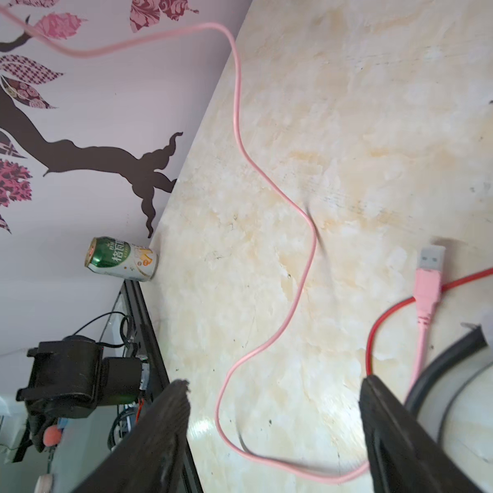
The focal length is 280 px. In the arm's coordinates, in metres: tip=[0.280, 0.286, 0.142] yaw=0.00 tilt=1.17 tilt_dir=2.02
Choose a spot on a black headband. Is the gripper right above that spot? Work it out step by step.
Black headband: pixel (441, 375)
Where the gripper would land: (415, 393)
Error right in the image ≈ 0.028 m
Error up in the image ≈ 0.007 m
Image right, in the arm's axes = (cos(yaw), sin(yaw)) = (cos(0.00), sin(0.00)) = (1.000, 0.000)
Image up, in the arm's axes = (-sin(yaw), cos(yaw)) = (0.000, 1.000)
Move = error right × image right + error up × image up = 0.028 × (1.000, 0.000) + 0.007 × (0.000, 1.000) = (0.028, 0.007) m
New position = tip + move = (0.280, 0.286) + (0.028, 0.007) = (0.308, 0.293) m
Distance to move = √(0.028² + 0.007²) = 0.029 m
Lined up (within 0.02 m)? 0.029 ≥ 0.02, so no
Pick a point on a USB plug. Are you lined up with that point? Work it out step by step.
USB plug: pixel (428, 277)
Where the gripper would land: (415, 393)
Error right in the image ≈ 0.028 m
Error up in the image ≈ 0.062 m
Image right, in the arm's axes = (cos(yaw), sin(yaw)) = (cos(0.00), sin(0.00)) = (1.000, 0.000)
Image up, in the arm's axes = (-sin(yaw), cos(yaw)) = (0.000, 1.000)
Move = error right × image right + error up × image up = 0.028 × (1.000, 0.000) + 0.062 × (0.000, 1.000) = (0.028, 0.062) m
New position = tip + move = (0.280, 0.286) + (0.028, 0.062) = (0.308, 0.348) m
Distance to move = √(0.028² + 0.062²) = 0.068 m
Lined up (within 0.02 m)? 0.068 ≥ 0.02, so no
